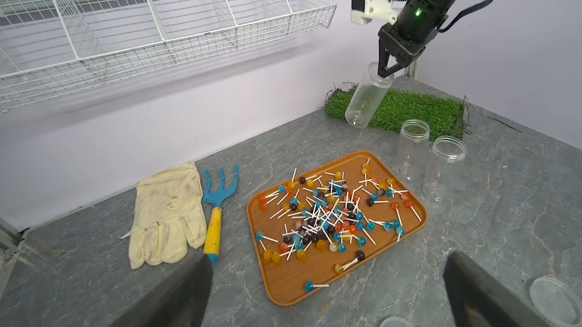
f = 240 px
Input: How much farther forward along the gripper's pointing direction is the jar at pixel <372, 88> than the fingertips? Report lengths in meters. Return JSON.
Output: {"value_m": 0.359}
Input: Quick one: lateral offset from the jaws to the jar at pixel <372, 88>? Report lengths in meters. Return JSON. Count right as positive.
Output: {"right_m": 0.092}
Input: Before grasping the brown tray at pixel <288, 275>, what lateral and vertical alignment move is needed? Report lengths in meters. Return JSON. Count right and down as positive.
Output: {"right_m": -0.055, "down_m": 0.274}
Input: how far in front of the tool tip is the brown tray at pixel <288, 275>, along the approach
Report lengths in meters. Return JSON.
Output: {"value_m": 0.180}
